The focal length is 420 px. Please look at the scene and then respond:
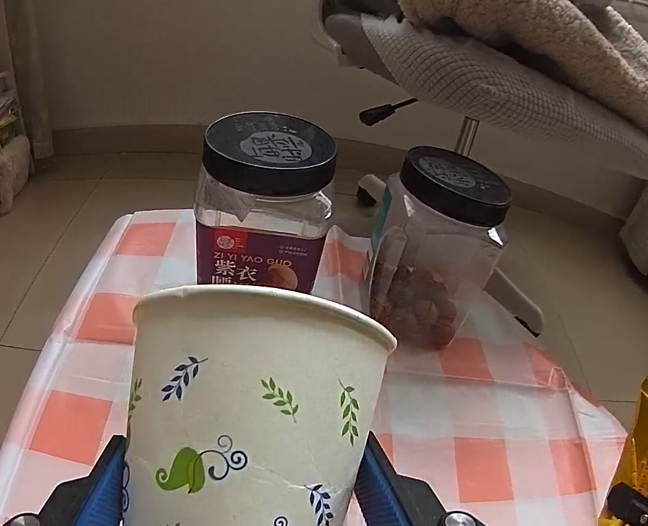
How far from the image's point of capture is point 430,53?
1.233 feet

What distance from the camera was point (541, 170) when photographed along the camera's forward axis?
128.2 cm

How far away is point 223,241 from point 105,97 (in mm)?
1050

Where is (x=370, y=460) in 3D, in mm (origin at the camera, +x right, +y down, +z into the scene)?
(13, 48, 96)

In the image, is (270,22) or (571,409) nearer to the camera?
(571,409)

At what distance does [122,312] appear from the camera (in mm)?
350

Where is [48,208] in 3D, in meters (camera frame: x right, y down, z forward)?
(-0.690, -0.170, 0.900)

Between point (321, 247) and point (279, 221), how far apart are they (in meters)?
0.04

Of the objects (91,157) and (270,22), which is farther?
(91,157)

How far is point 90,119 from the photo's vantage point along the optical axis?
1071 mm

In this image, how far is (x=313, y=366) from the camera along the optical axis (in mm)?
89

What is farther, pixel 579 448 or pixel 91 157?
pixel 91 157

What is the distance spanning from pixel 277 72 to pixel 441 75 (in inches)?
32.20

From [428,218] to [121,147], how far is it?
112.2cm

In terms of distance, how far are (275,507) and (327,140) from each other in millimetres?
261

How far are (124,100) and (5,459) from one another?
1106 millimetres

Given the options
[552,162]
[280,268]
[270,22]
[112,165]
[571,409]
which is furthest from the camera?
[552,162]

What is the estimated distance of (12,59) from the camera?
801 mm

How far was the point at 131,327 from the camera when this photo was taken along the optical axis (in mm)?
337

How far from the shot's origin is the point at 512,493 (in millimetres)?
285

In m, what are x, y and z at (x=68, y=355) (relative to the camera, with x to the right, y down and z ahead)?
(-0.217, 0.074, 0.302)

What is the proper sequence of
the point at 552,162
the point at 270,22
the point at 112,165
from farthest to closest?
the point at 552,162 → the point at 112,165 → the point at 270,22

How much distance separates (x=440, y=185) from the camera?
11.65 inches
